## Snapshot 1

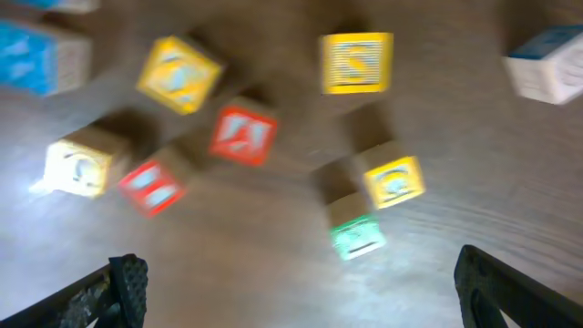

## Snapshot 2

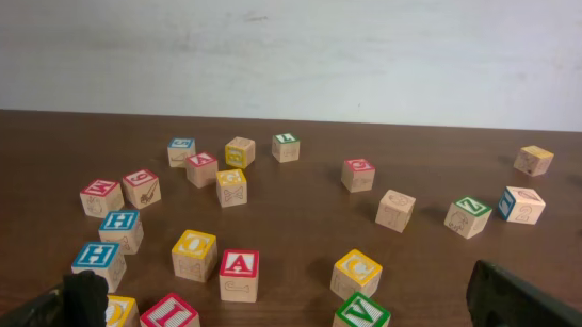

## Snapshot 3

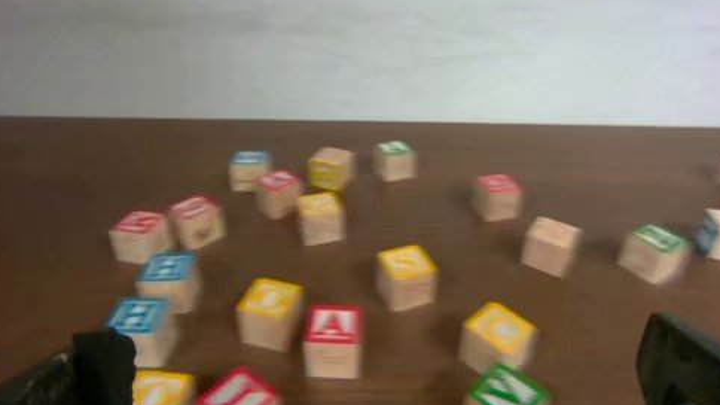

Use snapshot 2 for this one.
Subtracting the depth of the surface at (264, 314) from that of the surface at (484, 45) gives 29.4 centimeters.
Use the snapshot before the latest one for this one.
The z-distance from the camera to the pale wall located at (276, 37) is 55.9 centimeters.
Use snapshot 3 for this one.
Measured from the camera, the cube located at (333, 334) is 28.6 centimeters away.
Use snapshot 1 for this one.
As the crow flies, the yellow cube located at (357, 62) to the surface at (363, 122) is 5.4 centimeters.
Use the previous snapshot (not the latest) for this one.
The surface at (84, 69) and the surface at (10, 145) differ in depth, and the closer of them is the surface at (10, 145).
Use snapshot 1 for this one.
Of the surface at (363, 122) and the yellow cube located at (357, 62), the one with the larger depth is the surface at (363, 122).
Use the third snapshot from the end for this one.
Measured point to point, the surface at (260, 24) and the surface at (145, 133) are 10.6 centimeters apart.
